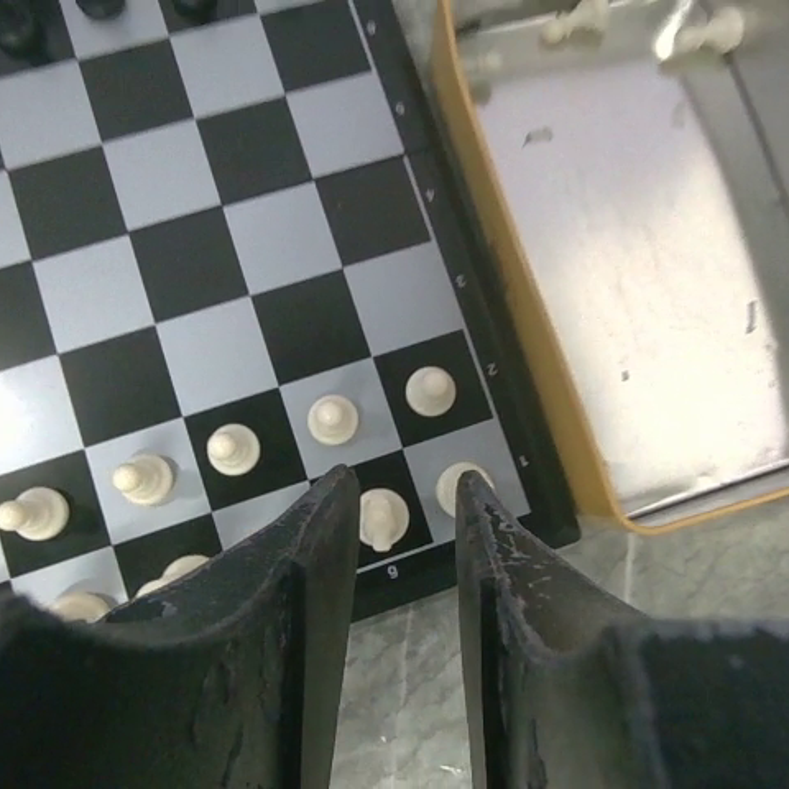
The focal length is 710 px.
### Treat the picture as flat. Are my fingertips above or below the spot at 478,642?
In the picture, the fingertips are above the spot at 478,642.

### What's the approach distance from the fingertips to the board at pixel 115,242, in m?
0.10 m or so.

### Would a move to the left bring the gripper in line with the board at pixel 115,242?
Yes

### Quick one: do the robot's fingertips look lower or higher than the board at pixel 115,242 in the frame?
In the frame, the robot's fingertips appear lower than the board at pixel 115,242.

